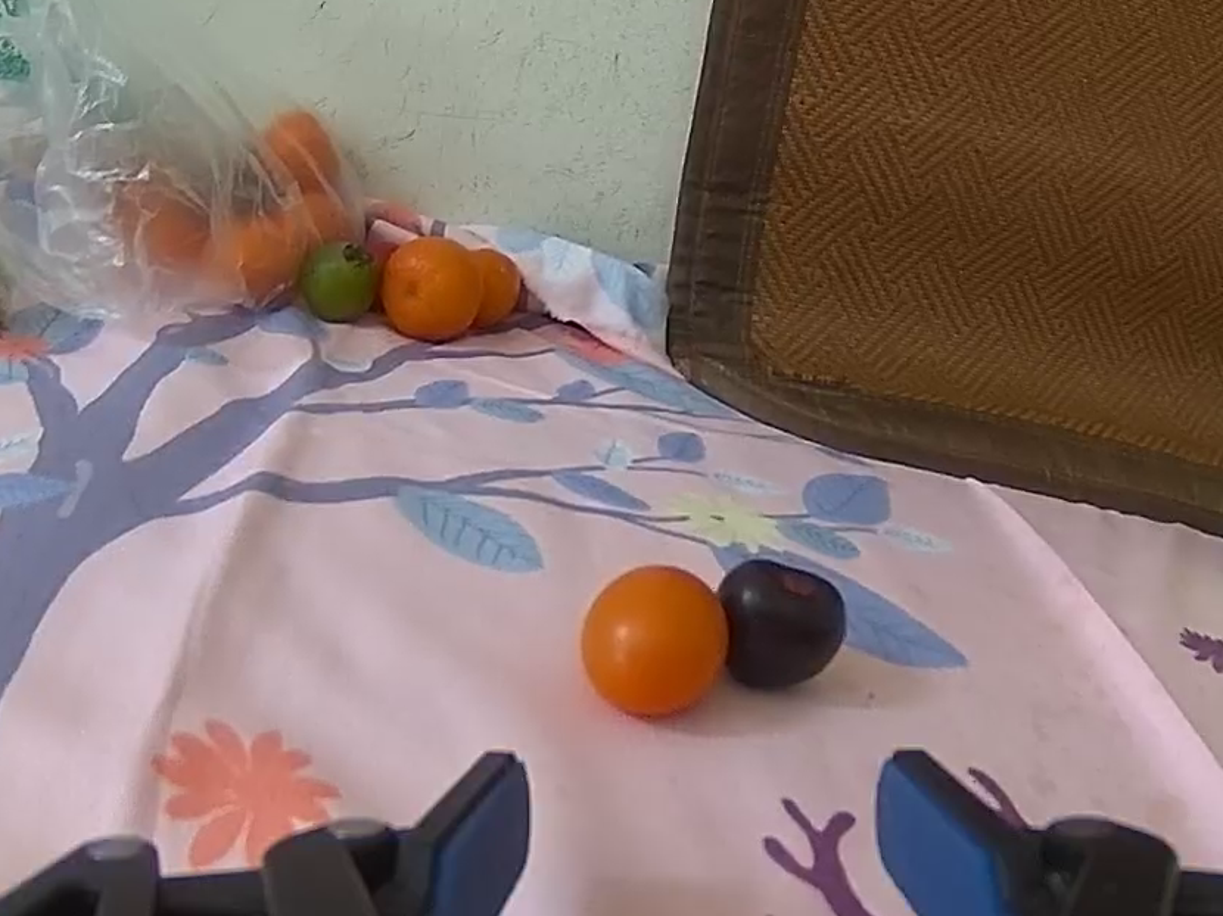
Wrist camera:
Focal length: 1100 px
<question>Is the small orange at 656,628's center x pixel coordinate greater than the green fruit at 336,282's?</question>
<answer>yes</answer>
<question>Does the small orange at 656,628 fail to be farther from the lens than the green fruit at 336,282?</question>
<answer>yes</answer>
<question>Viewed from the camera, which direction does the small orange at 656,628 move if it trades places with the green fruit at 336,282: left or right?</question>
<answer>left</answer>
<question>Pulled directly away from the camera, would the small orange at 656,628 lead the way ahead of the green fruit at 336,282?</question>
<answer>no</answer>
